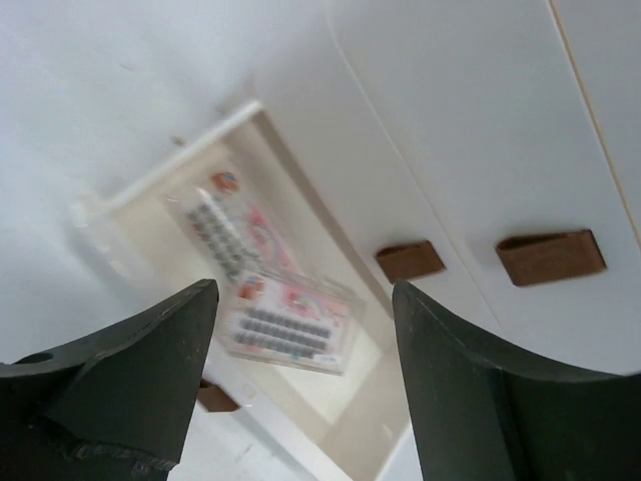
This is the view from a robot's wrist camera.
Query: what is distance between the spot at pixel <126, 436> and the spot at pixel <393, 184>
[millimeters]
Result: 154 mm
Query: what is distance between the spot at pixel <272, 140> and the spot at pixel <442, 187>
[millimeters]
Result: 167 mm
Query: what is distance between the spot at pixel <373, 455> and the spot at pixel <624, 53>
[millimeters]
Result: 266 mm
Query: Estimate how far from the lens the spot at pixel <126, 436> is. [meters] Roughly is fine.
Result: 0.08 m
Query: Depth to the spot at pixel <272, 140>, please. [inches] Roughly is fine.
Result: 12 in
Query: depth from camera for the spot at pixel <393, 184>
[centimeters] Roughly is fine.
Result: 19 cm
